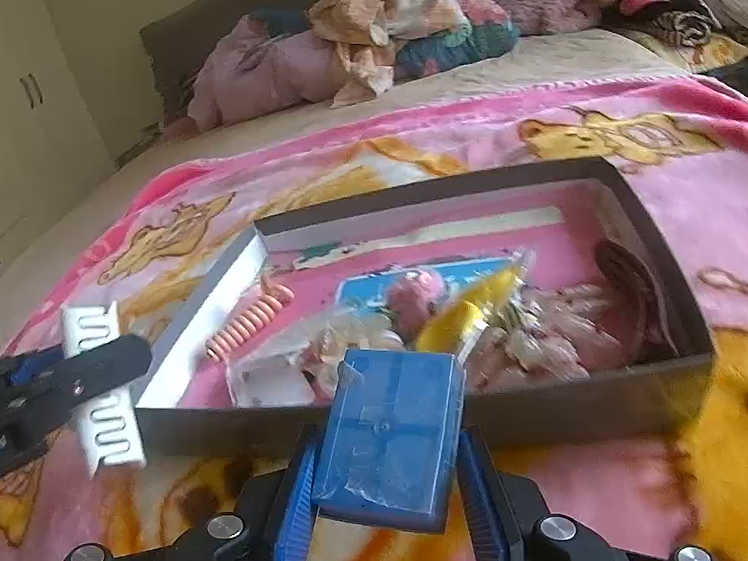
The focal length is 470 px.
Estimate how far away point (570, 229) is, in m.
0.31
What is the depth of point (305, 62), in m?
1.13
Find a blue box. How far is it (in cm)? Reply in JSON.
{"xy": [388, 453], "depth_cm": 10.2}
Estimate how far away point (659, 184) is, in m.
0.33
